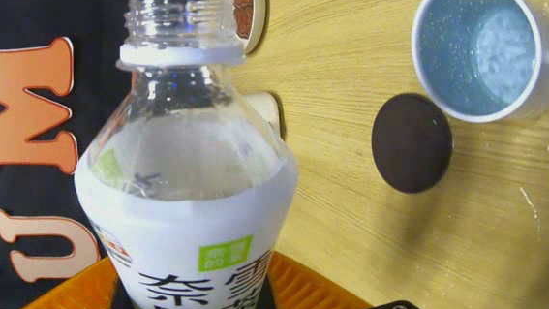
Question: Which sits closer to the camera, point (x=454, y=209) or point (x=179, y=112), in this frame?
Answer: point (x=179, y=112)

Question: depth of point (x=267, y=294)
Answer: 0.114 metres

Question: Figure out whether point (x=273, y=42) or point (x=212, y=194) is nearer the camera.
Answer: point (x=212, y=194)

